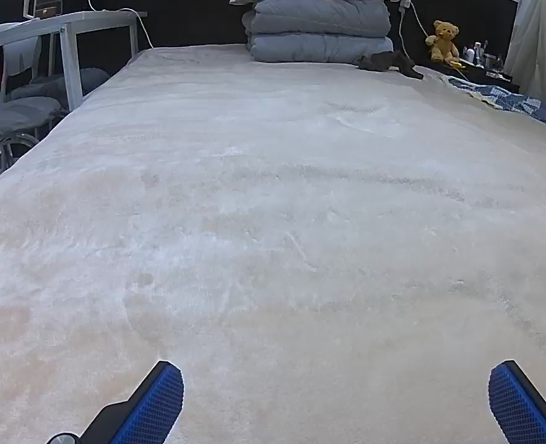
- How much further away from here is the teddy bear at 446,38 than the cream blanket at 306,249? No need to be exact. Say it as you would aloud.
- Fifty-nine inches.
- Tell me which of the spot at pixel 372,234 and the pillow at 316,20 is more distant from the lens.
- The pillow at 316,20.
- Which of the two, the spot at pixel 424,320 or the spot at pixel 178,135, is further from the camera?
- The spot at pixel 178,135.
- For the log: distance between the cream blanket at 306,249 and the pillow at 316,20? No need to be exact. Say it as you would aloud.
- Fifty-two inches.
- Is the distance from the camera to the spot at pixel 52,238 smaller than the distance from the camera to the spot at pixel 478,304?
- No.
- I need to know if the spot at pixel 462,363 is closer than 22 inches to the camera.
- Yes.
